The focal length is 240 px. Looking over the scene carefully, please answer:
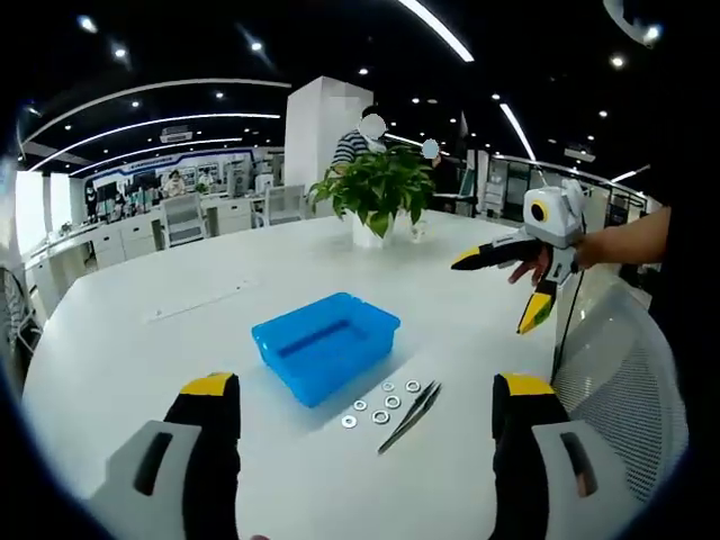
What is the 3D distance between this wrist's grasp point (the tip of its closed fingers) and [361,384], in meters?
0.177

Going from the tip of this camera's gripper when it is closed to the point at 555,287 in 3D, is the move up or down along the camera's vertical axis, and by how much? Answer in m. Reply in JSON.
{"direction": "up", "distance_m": 0.040}

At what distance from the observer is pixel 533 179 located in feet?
14.349

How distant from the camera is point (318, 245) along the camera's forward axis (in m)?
0.808

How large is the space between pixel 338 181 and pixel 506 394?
2.356 ft

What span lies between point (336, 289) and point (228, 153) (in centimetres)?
630.6

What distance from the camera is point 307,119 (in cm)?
289.1

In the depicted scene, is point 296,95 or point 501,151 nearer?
point 296,95

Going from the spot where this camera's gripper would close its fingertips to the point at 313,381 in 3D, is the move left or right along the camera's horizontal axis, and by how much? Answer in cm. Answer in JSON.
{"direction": "left", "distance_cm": 5.6}

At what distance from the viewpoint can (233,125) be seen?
4.266 metres

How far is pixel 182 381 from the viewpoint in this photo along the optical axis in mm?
224

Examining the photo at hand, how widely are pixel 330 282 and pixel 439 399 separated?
36.3 cm

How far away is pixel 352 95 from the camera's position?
2.920 m

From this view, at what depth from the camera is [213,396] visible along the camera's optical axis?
74 mm

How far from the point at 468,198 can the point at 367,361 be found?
6.278 ft

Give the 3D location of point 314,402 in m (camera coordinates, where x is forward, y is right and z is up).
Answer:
(0.233, -0.056, -0.146)

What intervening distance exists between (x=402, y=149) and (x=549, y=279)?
24.18 inches

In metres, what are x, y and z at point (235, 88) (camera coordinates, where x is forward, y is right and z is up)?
(2.652, -2.162, 3.065)

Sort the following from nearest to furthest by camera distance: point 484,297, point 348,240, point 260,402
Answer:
point 260,402 → point 484,297 → point 348,240

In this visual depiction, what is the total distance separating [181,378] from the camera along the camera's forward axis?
22.9 centimetres

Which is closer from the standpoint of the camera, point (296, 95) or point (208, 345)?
point (208, 345)

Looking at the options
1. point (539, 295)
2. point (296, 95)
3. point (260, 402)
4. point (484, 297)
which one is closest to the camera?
point (539, 295)

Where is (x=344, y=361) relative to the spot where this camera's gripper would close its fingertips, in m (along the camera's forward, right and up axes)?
(0.135, -0.026, -0.042)

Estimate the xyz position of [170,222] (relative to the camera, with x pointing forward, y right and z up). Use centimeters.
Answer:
(177.8, -196.8, 49.5)

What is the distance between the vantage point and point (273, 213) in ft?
8.229

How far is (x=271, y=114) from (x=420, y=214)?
4990mm
